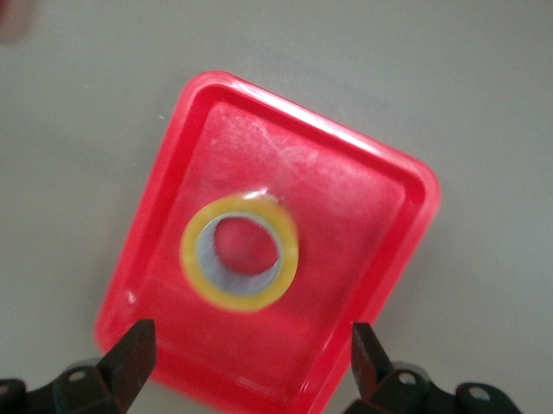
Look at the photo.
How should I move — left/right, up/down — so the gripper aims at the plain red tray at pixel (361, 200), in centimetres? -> 9.7 cm to the right; 4.7 cm up.
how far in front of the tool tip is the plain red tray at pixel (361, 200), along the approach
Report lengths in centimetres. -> 18.5 cm.
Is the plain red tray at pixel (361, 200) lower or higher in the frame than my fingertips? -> Higher.
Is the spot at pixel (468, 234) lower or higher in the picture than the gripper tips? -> Higher.
